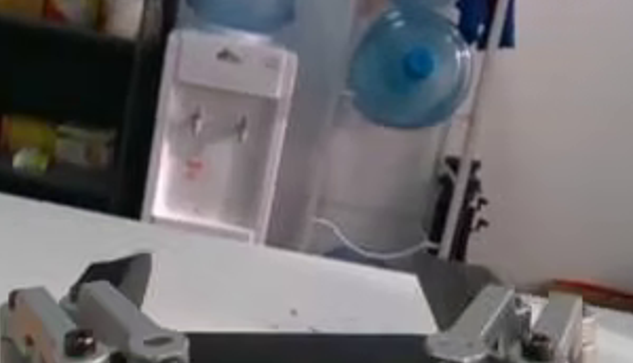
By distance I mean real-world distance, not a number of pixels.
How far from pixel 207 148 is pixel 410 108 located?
1.561ft

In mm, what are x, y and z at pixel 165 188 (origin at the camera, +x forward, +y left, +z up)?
(1637, 363, -16)

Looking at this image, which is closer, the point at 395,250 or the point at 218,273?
the point at 218,273

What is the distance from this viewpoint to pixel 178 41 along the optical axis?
1510 mm

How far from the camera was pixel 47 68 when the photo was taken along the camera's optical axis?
186.0 cm

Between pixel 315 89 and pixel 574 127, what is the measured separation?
74.0 centimetres

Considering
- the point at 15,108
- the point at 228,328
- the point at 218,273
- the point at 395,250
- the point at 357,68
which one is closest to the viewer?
the point at 228,328

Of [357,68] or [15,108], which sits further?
[15,108]

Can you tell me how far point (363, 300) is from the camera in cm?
60.9

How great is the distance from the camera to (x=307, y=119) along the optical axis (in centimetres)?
197.3

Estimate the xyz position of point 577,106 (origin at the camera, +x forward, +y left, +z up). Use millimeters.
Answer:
(1996, -724, 215)

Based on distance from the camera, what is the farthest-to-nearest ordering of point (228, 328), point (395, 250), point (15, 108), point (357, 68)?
point (395, 250) > point (15, 108) > point (357, 68) > point (228, 328)

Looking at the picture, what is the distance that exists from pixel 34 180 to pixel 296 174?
2.387ft

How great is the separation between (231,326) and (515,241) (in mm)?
1726

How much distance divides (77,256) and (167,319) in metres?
0.114

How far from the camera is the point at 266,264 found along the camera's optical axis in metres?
0.636

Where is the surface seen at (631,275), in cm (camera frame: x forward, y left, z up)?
(216.0, -91.9, -26.8)

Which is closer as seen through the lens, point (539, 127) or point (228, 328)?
point (228, 328)

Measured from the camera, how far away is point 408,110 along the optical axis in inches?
60.53

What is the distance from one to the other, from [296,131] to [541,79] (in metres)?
0.698

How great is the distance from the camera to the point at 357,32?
5.302ft

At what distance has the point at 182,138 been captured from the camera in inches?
62.82

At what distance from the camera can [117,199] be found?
68.26 inches
